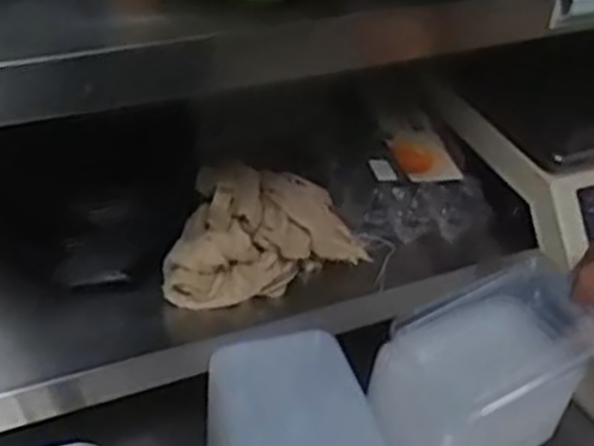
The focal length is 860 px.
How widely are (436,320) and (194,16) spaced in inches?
14.48

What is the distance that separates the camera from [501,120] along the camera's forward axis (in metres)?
0.88

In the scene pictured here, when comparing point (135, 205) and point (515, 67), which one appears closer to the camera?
point (135, 205)

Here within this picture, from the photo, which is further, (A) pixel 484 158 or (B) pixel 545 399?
(A) pixel 484 158

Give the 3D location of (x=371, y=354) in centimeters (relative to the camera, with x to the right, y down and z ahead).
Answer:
(6.7, 11.8, 77.5)

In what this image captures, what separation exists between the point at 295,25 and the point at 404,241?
0.30 meters

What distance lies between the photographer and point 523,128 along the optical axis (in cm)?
88.3

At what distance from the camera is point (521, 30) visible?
0.70m

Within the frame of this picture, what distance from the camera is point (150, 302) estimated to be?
760 mm

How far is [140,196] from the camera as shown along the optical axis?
747mm

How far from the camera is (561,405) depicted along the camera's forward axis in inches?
30.58

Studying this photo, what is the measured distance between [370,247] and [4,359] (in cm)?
34.9

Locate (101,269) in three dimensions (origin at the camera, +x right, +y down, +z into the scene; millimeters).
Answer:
(-169, 40, 737)

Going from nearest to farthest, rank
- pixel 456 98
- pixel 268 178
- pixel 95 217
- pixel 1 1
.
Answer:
pixel 1 1 → pixel 95 217 → pixel 268 178 → pixel 456 98

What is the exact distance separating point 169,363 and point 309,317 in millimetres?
136

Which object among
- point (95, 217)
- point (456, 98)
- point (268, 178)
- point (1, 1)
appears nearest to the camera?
point (1, 1)

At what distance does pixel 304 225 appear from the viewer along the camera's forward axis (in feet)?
2.54

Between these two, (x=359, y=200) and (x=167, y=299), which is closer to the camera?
(x=167, y=299)

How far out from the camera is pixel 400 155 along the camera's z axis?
85.3 centimetres

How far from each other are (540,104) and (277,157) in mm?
269

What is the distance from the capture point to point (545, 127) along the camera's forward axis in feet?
2.88

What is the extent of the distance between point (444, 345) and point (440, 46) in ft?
0.89

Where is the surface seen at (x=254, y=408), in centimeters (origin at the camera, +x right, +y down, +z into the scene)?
(-3.6, 15.4, 71.6)
